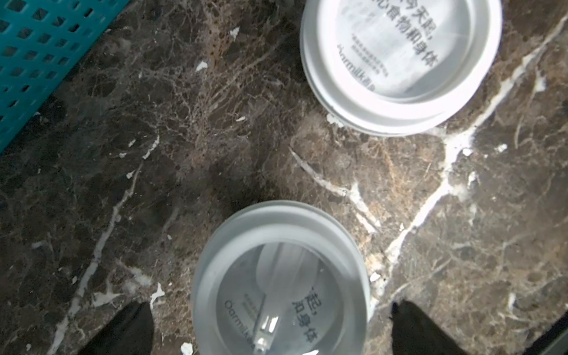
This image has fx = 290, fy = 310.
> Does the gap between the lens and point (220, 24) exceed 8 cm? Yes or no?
yes
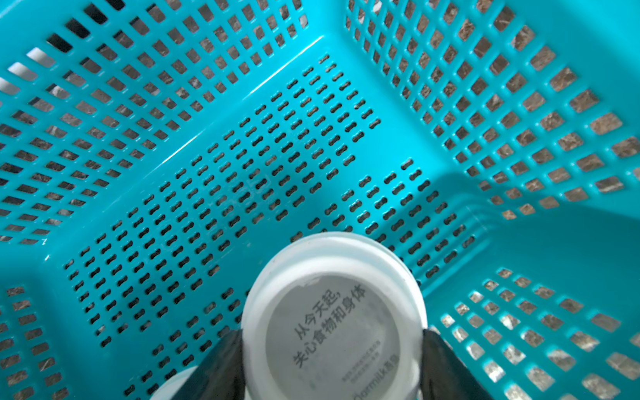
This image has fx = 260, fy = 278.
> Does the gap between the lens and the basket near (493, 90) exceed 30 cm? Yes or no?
no
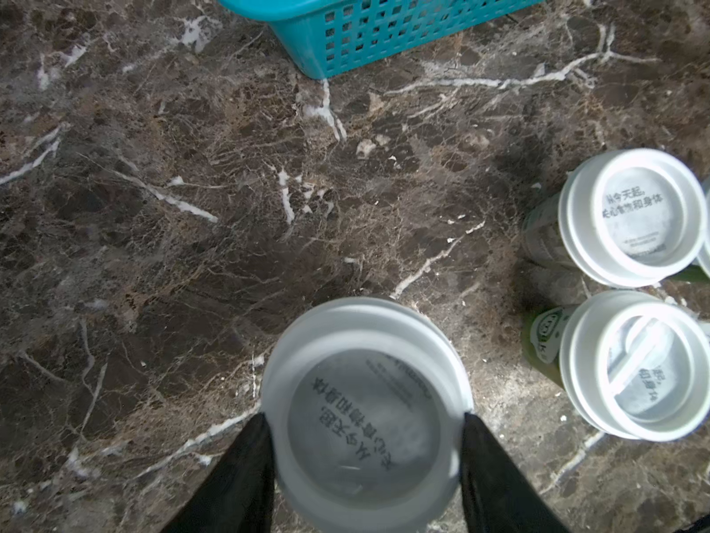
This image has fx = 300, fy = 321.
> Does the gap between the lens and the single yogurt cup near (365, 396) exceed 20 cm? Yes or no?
no
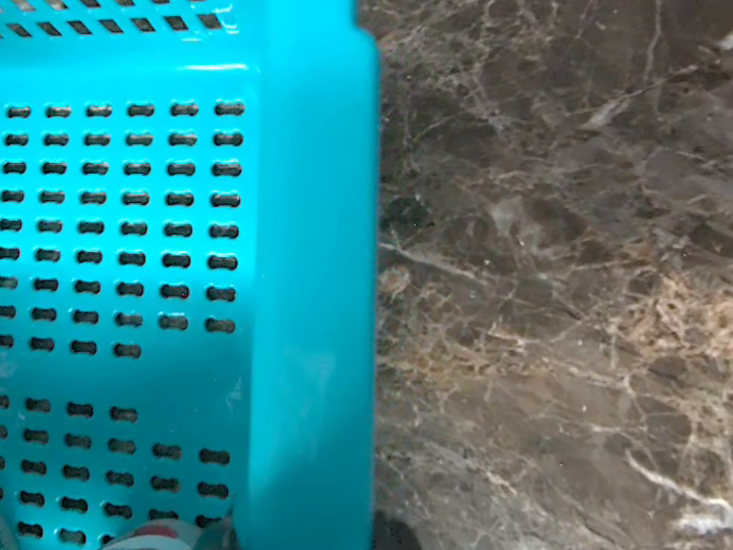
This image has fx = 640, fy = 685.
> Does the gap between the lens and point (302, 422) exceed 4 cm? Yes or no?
yes
